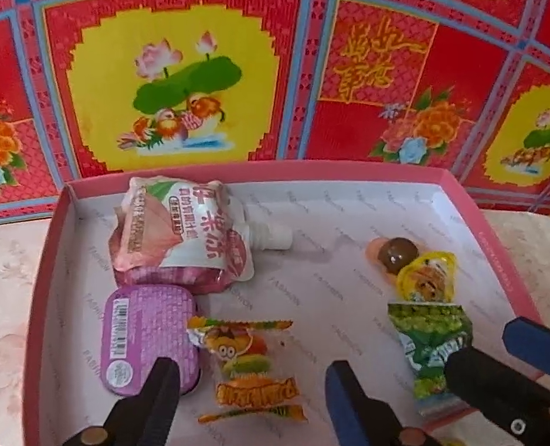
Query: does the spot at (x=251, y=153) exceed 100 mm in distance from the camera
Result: Yep.
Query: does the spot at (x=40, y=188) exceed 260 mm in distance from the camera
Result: Nope.
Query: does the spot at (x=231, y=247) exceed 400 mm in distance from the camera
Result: Nope.
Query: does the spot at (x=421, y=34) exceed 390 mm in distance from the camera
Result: Nope.
